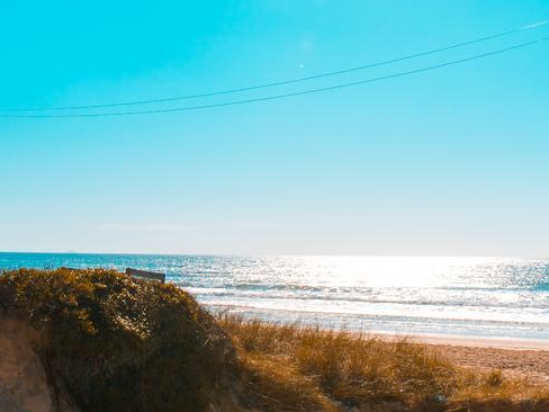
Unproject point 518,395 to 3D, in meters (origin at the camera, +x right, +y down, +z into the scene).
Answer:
(4.73, 3.67, 14.53)

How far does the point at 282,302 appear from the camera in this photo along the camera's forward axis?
52.9 meters

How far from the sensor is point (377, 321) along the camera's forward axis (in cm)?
4001

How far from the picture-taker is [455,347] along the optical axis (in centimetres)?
2803

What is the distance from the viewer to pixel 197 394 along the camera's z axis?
1362 centimetres

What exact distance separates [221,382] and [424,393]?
4027 millimetres

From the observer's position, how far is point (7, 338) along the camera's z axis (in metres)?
12.6

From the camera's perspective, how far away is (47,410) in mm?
12247

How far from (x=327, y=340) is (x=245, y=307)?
29.4 meters

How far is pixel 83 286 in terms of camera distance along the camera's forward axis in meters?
13.8

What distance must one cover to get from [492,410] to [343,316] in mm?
26853

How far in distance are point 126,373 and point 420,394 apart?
5698mm

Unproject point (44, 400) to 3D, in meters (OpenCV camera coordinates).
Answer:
(-3.74, 3.15, 12.32)

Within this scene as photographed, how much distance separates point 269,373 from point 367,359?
2.33 m

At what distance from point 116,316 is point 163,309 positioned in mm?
1097

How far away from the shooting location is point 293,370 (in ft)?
48.7

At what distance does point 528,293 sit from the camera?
61.3m

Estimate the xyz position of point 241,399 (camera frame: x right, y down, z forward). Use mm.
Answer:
(-606, 3567, 13965)
